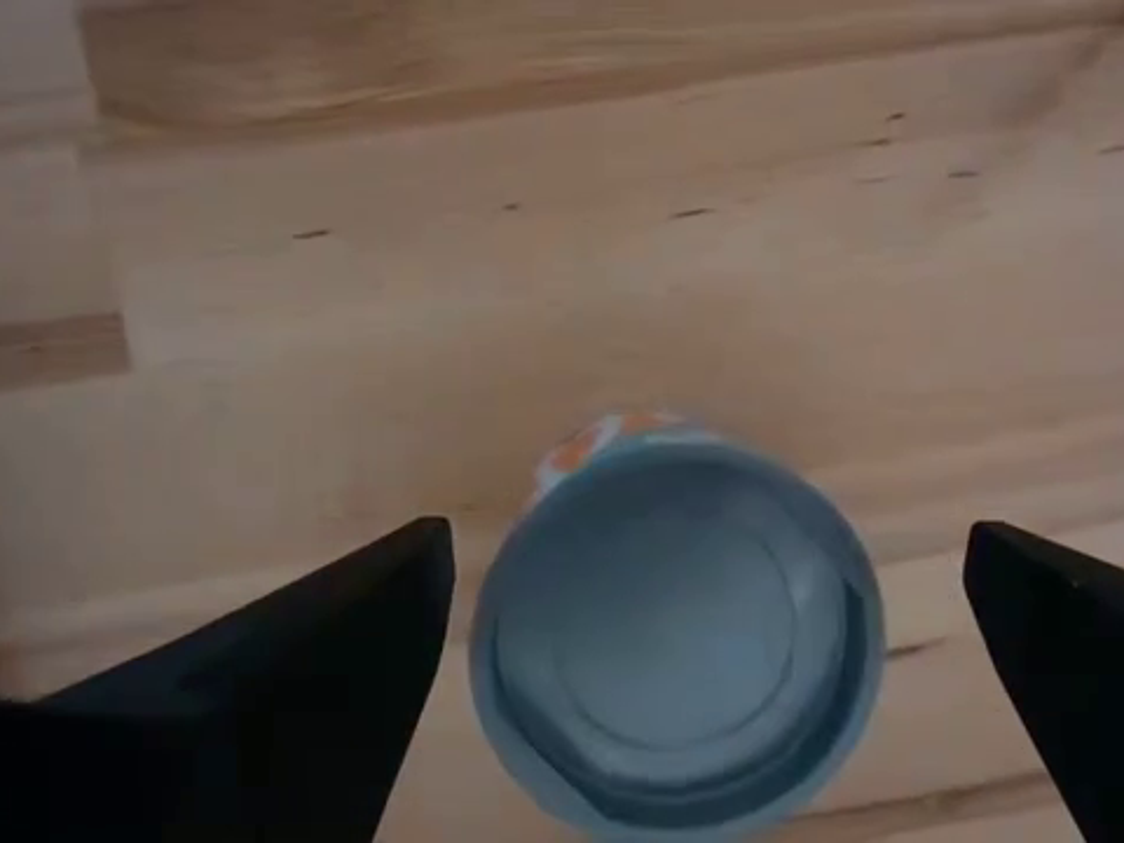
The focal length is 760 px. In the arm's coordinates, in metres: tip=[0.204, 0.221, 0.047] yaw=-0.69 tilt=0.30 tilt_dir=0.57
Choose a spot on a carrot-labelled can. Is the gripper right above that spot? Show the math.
Carrot-labelled can: at (673, 638)
Spot straight below the gripper: (710, 543)
Offset right in the picture ≈ -0.006 m
Offset up in the picture ≈ -0.016 m
Picture right, in the arm's axes = (cos(yaw), sin(yaw)) = (cos(-0.69), sin(-0.69)) = (0.771, -0.637)
Picture up, in the arm's axes = (-sin(yaw), cos(yaw)) = (0.637, 0.771)
Move = offset right × picture right + offset up × picture up = -0.006 × (0.771, -0.637) + (-0.016) × (0.637, 0.771) = (-0.015, -0.009) m
Target = tip + move = (0.204, 0.221) + (-0.015, -0.009) = (0.189, 0.212) m
Length of the move = √((-0.015)² + (-0.009)²) = 0.017 m
Lined up (within 0.02 m)? 0.017 < 0.02, so yes
